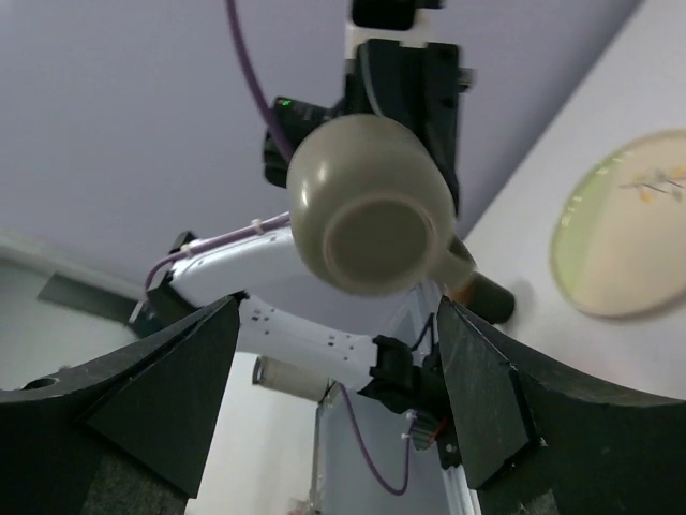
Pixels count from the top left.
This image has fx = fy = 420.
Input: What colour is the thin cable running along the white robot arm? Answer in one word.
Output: Purple
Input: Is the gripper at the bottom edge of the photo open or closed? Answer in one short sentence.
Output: The gripper is open.
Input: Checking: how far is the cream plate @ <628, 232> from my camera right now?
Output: Roughly 447 millimetres
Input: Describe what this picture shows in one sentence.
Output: Seen from between a gripper's two dark jaws, another robot arm holds up a beige mug near a round plate on a white surface.
